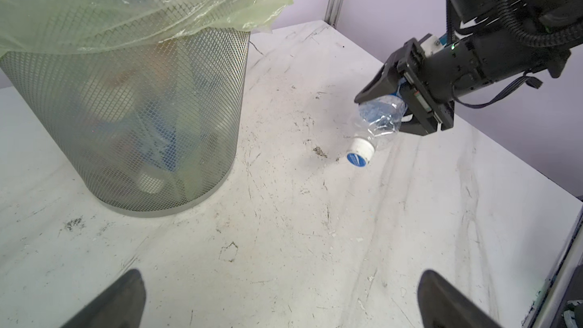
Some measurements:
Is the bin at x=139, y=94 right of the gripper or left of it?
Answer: left
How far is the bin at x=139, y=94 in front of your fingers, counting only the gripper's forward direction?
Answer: 14.8 centimeters from the fingertips.
